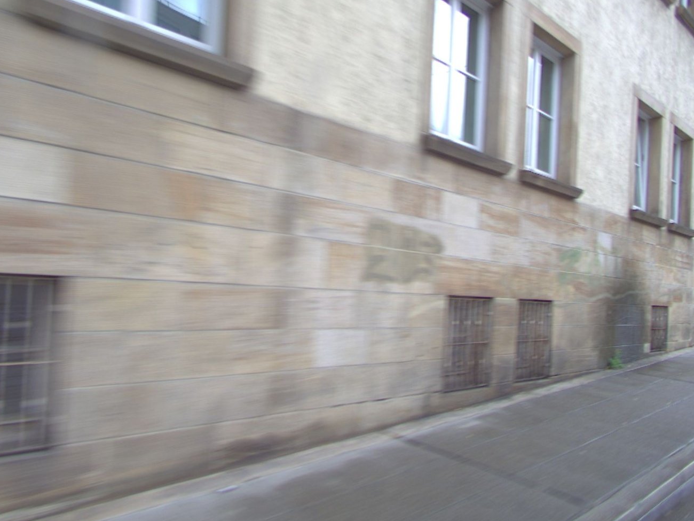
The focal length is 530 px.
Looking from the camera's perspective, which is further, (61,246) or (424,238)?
(424,238)

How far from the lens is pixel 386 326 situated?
4751 mm

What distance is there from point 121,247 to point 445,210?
10.8ft

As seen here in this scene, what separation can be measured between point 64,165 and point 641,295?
8878mm

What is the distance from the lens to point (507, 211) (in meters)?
6.15

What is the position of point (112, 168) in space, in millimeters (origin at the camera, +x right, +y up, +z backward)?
(-1398, 528, -3054)

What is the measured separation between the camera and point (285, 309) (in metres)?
3.98

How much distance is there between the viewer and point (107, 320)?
3016mm

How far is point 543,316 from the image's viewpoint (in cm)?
703

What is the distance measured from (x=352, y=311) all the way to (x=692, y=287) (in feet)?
30.3

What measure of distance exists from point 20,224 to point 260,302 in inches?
65.1

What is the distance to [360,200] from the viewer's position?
4.54 m

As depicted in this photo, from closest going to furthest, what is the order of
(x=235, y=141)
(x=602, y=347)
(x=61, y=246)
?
(x=61, y=246)
(x=235, y=141)
(x=602, y=347)

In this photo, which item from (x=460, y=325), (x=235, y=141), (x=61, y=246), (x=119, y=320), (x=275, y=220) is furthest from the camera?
(x=460, y=325)

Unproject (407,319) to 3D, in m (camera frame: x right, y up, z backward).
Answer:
(0.54, -0.52, -4.93)

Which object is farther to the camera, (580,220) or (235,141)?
(580,220)

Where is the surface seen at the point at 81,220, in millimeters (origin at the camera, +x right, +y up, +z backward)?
(-1523, 223, -2916)

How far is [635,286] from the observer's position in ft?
29.1

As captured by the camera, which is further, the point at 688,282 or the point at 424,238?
the point at 688,282

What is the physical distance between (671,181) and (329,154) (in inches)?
324

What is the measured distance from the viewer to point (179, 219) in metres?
3.35

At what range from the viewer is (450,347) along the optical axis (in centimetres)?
632

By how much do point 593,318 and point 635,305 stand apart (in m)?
1.49
